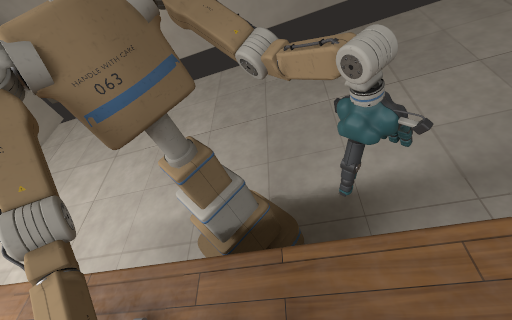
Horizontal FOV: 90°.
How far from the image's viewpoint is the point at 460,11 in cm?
258.4

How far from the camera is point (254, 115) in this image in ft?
8.51

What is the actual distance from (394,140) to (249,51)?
416 millimetres

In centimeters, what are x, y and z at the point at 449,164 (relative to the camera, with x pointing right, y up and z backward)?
(120.3, -2.8, -160.7)

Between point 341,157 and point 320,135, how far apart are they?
0.30 metres

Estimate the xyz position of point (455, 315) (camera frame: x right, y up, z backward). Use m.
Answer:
(0.415, -0.323, -0.537)

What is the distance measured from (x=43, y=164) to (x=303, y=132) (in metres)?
1.89

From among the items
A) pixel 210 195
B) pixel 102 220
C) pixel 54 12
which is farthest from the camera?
pixel 102 220

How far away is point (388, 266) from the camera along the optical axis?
634 mm

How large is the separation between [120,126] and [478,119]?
84.46 inches

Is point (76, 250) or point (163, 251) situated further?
point (76, 250)

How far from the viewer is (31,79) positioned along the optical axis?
0.59 metres

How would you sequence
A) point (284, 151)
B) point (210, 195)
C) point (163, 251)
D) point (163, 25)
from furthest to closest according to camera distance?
1. point (163, 25)
2. point (284, 151)
3. point (163, 251)
4. point (210, 195)

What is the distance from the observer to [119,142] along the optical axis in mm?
742

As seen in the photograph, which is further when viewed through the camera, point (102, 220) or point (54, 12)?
point (102, 220)

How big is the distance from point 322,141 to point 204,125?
1309 mm

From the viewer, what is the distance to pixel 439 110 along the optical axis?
6.214ft

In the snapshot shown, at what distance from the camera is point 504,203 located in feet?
4.50

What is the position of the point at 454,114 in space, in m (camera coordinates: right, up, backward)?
(1.406, 0.322, -1.830)

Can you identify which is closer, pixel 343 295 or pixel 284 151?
pixel 343 295

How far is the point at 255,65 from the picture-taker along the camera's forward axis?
643 millimetres

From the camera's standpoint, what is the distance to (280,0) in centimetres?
359.0

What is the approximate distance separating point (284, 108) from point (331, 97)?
0.44m
